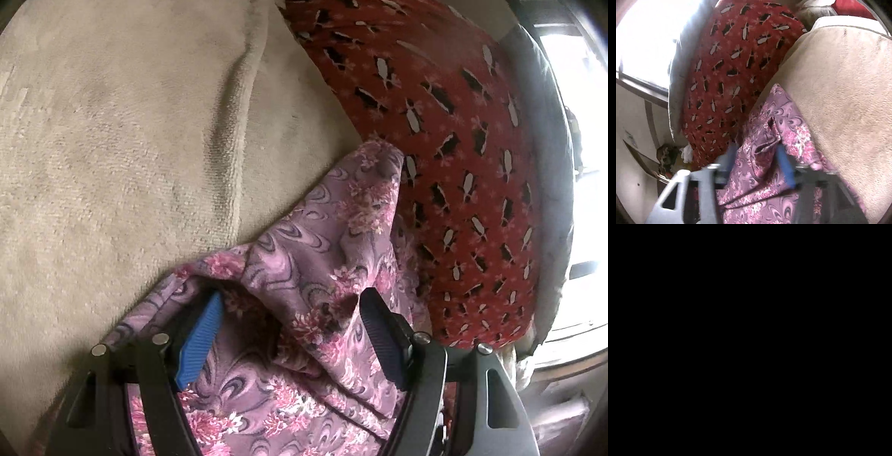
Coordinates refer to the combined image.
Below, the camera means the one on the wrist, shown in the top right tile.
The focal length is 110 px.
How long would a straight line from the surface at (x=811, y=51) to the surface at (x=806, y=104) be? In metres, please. 0.110 m.
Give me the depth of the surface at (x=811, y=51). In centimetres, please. 14.9 cm.
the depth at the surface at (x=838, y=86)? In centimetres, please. 9.4 cm.
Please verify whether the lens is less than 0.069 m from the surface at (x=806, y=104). Nope.
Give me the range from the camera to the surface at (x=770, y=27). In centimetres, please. 22.8 cm.
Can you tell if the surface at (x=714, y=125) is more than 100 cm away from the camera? Nope.
